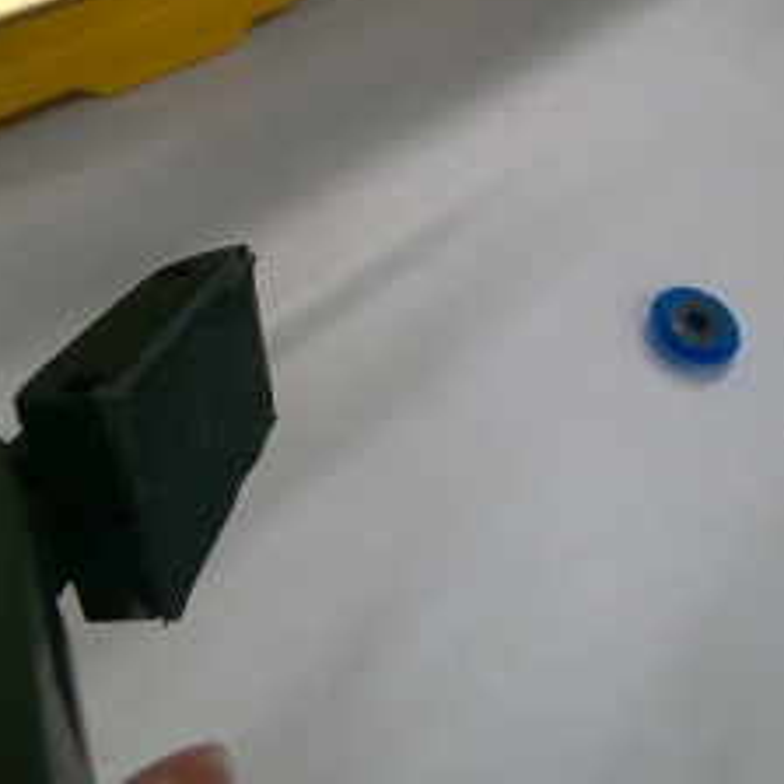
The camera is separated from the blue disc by 9.3 inches.
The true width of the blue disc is 1.1 inches.
